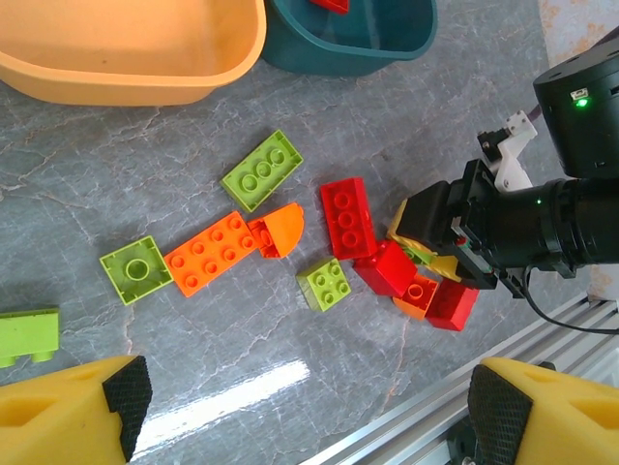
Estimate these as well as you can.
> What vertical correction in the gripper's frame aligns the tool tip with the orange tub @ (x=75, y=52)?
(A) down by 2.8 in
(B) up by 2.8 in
B
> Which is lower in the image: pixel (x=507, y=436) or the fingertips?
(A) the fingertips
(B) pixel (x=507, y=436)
B
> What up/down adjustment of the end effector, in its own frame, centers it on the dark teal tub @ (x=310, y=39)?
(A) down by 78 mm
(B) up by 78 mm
B
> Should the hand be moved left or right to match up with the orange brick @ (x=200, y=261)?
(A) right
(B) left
B
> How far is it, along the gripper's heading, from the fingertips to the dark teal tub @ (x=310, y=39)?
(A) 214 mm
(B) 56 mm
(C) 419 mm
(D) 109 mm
A
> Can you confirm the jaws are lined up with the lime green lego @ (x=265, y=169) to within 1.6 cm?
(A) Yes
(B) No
B
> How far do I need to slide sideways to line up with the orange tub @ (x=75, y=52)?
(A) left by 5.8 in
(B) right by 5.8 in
A
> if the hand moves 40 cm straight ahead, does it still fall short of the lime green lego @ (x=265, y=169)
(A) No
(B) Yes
A
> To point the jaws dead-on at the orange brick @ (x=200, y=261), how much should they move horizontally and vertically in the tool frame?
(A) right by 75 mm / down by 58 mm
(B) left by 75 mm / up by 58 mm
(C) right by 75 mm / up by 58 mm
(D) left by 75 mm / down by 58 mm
D
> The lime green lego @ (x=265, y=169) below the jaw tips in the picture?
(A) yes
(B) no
B
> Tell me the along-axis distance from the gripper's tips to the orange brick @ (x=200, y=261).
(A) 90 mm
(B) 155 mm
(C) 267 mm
B
